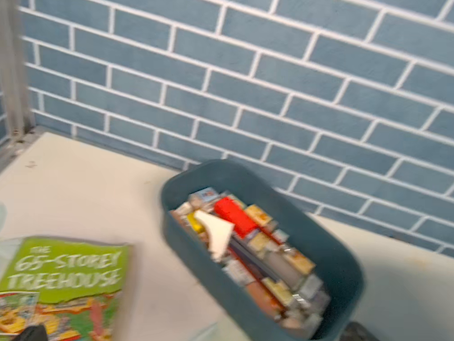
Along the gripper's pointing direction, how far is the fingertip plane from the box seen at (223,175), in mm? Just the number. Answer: 352
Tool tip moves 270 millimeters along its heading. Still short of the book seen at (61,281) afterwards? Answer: no
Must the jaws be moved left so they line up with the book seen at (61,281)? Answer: yes
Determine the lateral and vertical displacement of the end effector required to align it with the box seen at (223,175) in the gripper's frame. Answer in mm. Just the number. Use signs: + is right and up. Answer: [+50, -153]
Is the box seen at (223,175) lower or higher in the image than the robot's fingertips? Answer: higher
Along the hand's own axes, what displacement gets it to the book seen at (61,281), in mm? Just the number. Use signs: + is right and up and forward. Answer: [-132, -156, +160]
